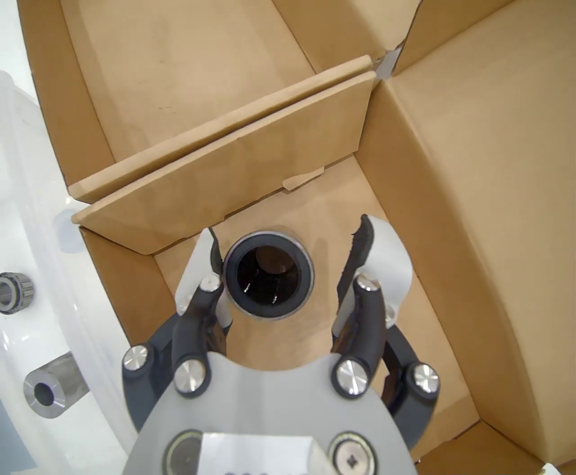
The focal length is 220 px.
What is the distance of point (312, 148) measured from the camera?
158 millimetres

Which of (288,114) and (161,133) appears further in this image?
(161,133)

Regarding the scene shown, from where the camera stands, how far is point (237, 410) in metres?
0.051

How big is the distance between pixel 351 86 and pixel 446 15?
0.054 meters

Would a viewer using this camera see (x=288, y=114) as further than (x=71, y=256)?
No

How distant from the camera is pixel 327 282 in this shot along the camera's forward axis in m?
0.186

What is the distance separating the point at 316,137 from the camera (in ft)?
0.490

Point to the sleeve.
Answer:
[268,275]

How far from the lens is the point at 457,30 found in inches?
3.93

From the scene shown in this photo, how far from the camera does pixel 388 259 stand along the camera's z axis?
0.087 m

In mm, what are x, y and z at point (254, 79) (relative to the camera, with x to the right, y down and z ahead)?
(-25, -137, 192)

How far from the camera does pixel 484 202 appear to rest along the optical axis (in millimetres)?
114

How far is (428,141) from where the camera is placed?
122 mm

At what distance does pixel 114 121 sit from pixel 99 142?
0.096ft

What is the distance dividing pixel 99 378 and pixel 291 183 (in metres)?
0.242

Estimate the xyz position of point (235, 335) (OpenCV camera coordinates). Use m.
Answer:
(-0.039, 0.092, 0.184)

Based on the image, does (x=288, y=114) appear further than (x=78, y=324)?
No

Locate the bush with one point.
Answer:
[50,392]

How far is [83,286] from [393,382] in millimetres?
245
